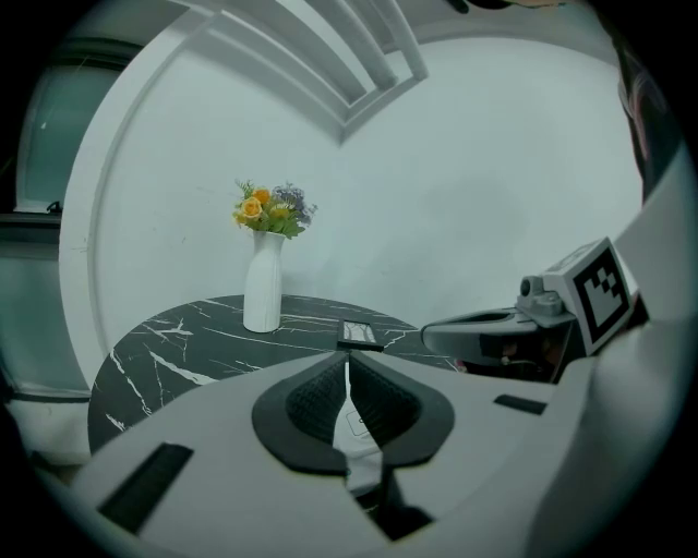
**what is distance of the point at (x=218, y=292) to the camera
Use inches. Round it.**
20 in.

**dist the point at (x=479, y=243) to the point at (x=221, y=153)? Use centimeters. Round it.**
94 cm.

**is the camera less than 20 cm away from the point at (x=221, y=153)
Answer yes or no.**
No.

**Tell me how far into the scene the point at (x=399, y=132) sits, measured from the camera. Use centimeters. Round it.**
63 cm.

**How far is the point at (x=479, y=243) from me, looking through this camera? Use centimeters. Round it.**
47 cm.

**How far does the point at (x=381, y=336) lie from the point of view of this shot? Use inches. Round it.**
18 in.

